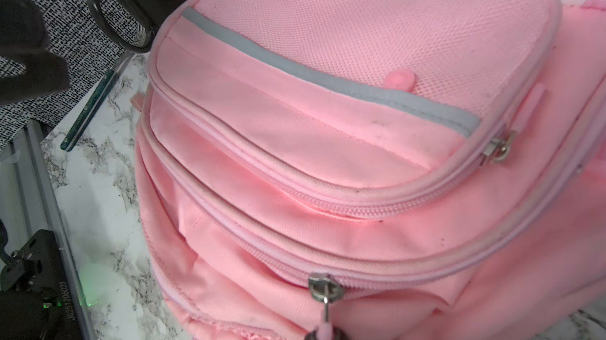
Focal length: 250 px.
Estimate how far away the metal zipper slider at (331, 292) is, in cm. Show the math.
Actual span ≈ 1.2 cm
Opposite edges: (315, 300), (343, 287)
Span in pixels = sqrt((343 - 315)^2 + (300 - 287)^2) = 31 px
Distance from the camera = focal length * actual span / span in pixels = 250 * 1.2 / 31 = 9.7 cm
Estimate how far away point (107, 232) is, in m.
0.266
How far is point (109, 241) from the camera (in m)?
0.261
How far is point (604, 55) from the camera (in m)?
0.114
